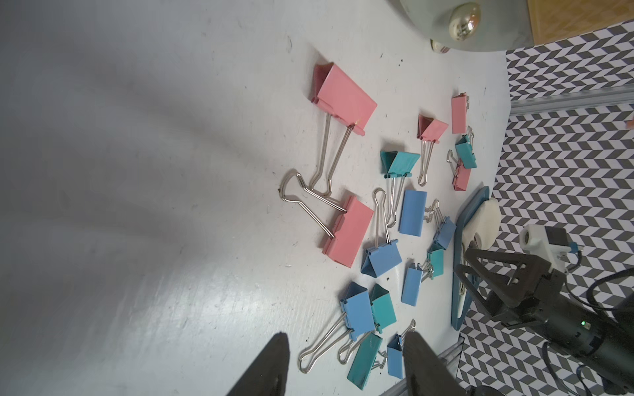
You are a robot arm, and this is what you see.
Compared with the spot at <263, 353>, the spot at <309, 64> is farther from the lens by 0.074m.
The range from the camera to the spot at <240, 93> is 0.121m.
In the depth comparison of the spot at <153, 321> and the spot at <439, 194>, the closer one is the spot at <153, 321>.
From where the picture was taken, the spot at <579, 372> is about 0.542m away.
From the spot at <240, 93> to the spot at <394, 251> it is 0.209m.
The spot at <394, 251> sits 0.255m from the camera.
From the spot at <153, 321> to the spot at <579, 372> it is 0.883m.
